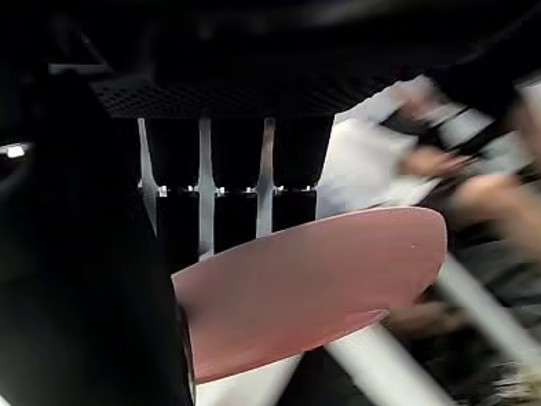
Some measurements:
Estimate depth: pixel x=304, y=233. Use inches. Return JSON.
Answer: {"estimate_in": 4.3}
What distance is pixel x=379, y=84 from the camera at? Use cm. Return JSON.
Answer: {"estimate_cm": 6.7}
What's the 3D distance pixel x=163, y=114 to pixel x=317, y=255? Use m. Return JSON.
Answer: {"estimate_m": 0.056}
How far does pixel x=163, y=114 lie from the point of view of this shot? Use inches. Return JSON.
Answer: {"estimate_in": 2.8}
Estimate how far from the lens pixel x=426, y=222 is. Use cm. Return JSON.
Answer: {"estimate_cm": 12.7}
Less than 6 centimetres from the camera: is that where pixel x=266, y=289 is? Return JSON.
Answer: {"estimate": false}
